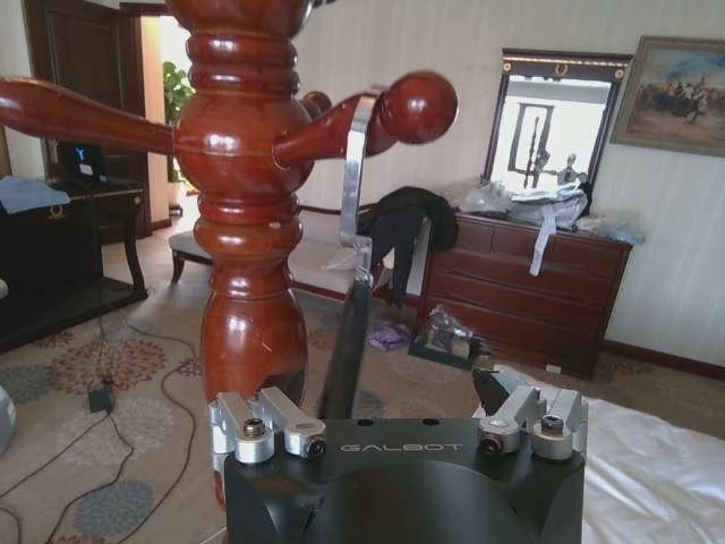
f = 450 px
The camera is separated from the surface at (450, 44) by 3.03 m.
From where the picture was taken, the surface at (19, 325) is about 2.47 m away.
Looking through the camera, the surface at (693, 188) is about 2.75 m away.
